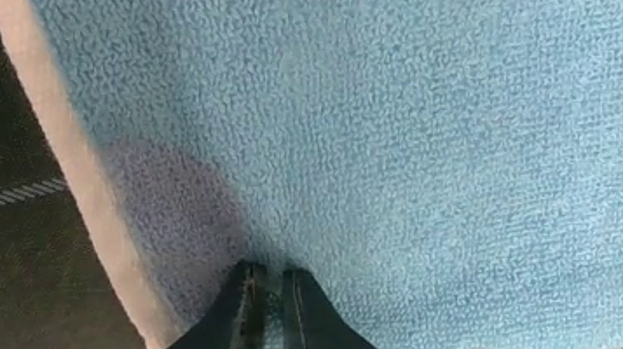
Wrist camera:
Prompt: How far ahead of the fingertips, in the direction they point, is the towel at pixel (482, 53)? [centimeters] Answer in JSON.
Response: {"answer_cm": 1.5}

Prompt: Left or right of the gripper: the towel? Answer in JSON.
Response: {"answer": "right"}

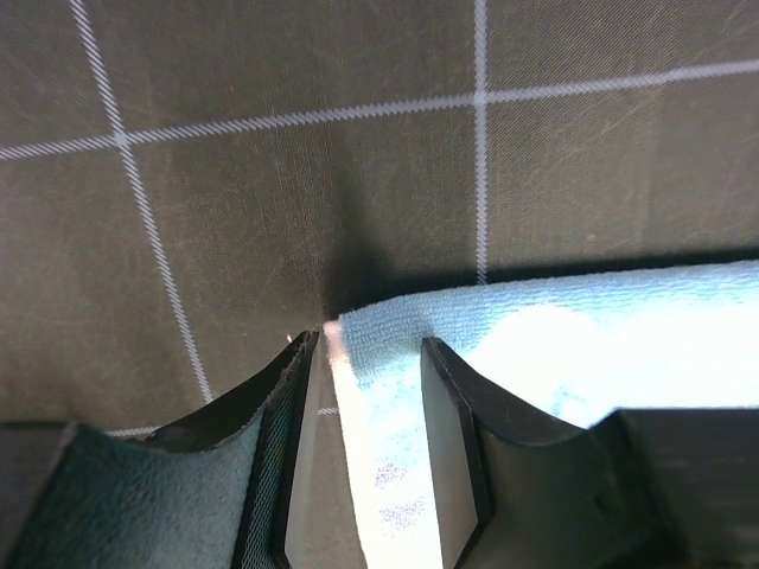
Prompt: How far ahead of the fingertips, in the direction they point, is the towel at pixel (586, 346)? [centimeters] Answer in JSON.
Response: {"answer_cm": 0.6}

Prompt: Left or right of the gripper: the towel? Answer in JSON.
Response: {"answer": "right"}

